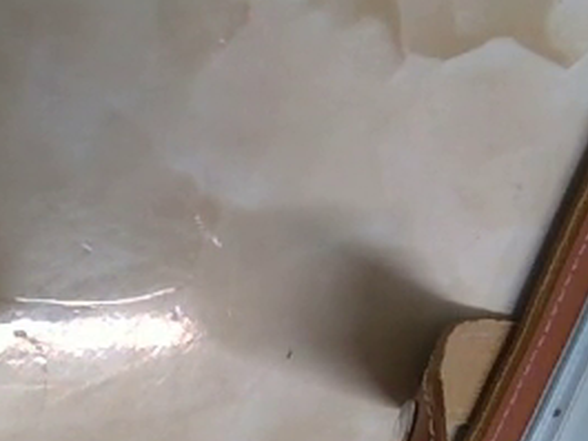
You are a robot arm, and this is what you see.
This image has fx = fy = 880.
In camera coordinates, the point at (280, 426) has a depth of 0.142 m.
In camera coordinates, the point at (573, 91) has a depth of 0.150 m.
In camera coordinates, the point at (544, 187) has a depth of 0.156 m.
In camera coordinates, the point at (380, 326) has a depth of 0.146 m.
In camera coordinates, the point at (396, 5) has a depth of 0.123 m.
